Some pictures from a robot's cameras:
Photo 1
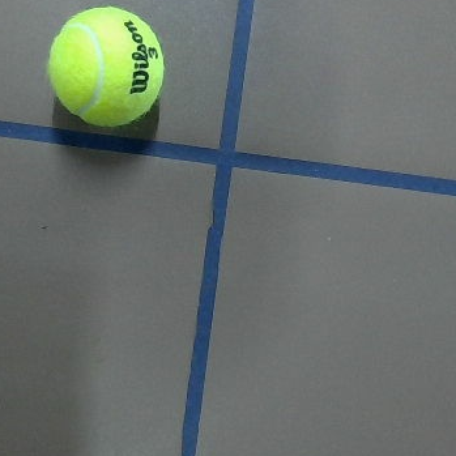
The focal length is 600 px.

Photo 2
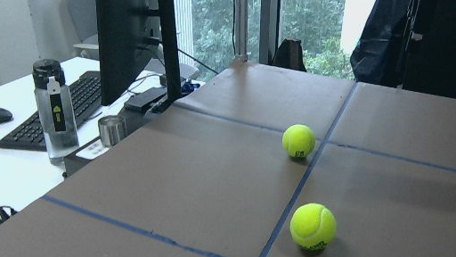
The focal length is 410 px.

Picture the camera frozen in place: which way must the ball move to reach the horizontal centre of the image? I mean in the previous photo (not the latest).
right
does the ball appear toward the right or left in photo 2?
right
